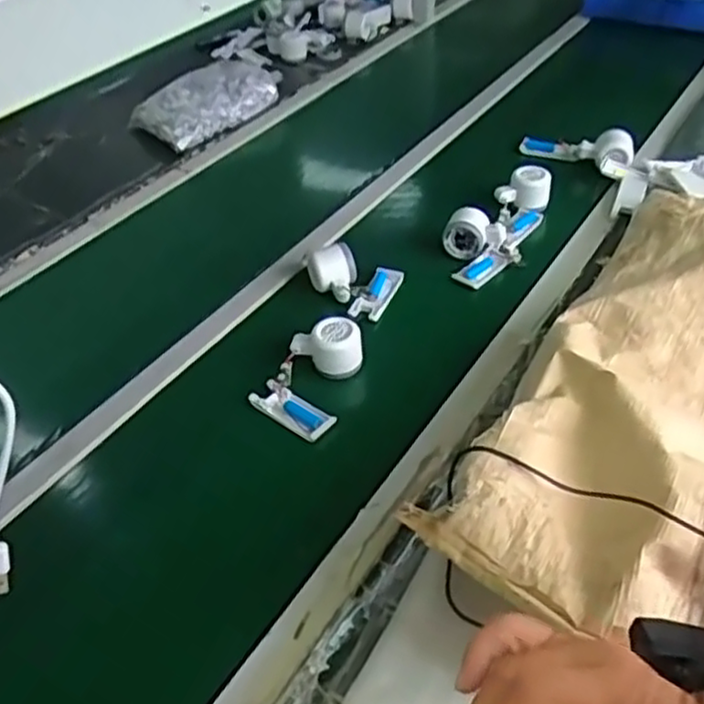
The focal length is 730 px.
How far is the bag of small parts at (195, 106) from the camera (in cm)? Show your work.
Endpoints: (145, 131), (267, 70)
Real size ~ 26.5 cm
Size in the image = sqrt((267 - 145)**2 + (131 - 70)**2) = 136 px
Distance = focal length * real size / size in the image = 730 * 26.5 / 136 = 142.2 cm
